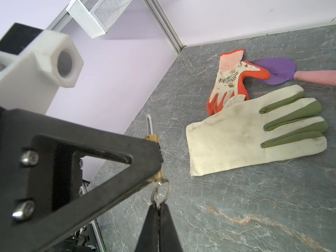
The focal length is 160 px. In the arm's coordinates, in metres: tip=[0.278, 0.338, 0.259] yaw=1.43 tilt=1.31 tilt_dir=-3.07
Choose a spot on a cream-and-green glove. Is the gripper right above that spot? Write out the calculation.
Cream-and-green glove: pixel (253, 136)
Spot straight below the gripper: (155, 213)
Offset right in the picture ≈ 0.070 m
Offset up in the picture ≈ 0.175 m
Picture right, in the arm's axes = (cos(yaw), sin(yaw)) = (cos(1.43), sin(1.43)) = (0.140, 0.990)
Picture up, in the arm's axes = (-sin(yaw), cos(yaw)) = (-0.990, 0.140)
Move = offset right · picture right + offset up · picture up = 0.070 · (0.140, 0.990) + 0.175 · (-0.990, 0.140) = (-0.163, 0.094) m
Target = tip + move = (0.278, 0.338) + (-0.163, 0.094) = (0.115, 0.432) m
Distance to move = √((-0.163)² + 0.094²) = 0.188 m
Lined up (within 0.02 m)? 0.188 ≥ 0.02, so no
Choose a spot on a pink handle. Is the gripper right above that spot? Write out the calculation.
Pink handle: pixel (334, 78)
Spot straight below the gripper: (155, 213)
Offset right in the picture ≈ 0.217 m
Offset up in the picture ≈ 0.206 m
Picture right, in the arm's axes = (cos(yaw), sin(yaw)) = (cos(1.43), sin(1.43)) = (0.140, 0.990)
Picture up, in the arm's axes = (-sin(yaw), cos(yaw)) = (-0.990, 0.140)
Move = offset right · picture right + offset up · picture up = 0.217 · (0.140, 0.990) + 0.206 · (-0.990, 0.140) = (-0.174, 0.244) m
Target = tip + move = (0.278, 0.338) + (-0.174, 0.244) = (0.104, 0.582) m
Distance to move = √((-0.174)² + 0.244²) = 0.300 m
Lined up (within 0.02 m)? 0.300 ≥ 0.02, so no
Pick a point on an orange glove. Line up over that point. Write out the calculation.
Orange glove: pixel (230, 78)
Spot straight below the gripper: (155, 213)
Offset right in the picture ≈ 0.086 m
Offset up in the picture ≈ 0.348 m
Picture right, in the arm's axes = (cos(yaw), sin(yaw)) = (cos(1.43), sin(1.43)) = (0.140, 0.990)
Picture up, in the arm's axes = (-sin(yaw), cos(yaw)) = (-0.990, 0.140)
Move = offset right · picture right + offset up · picture up = 0.086 · (0.140, 0.990) + 0.348 · (-0.990, 0.140) = (-0.332, 0.134) m
Target = tip + move = (0.278, 0.338) + (-0.332, 0.134) = (-0.054, 0.472) m
Distance to move = √((-0.332)² + 0.134²) = 0.358 m
Already lined up (within 0.02 m)? 0.358 ≥ 0.02, so no
